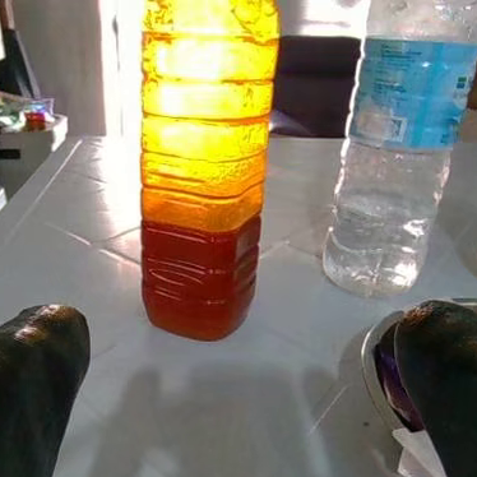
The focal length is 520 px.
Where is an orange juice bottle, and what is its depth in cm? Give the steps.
Position in the image: (205, 166)
Endpoints: (140, 170), (265, 170)
Size in pixels = 265 − 140 = 125 px
Actual size ≈ 6.0 cm
Distance = focal length × actual size ÷ size in pixels = 520 × 6.0 ÷ 125 = 25.0 cm
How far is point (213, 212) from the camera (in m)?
0.239
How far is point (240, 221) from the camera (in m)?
0.247
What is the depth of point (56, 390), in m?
0.084
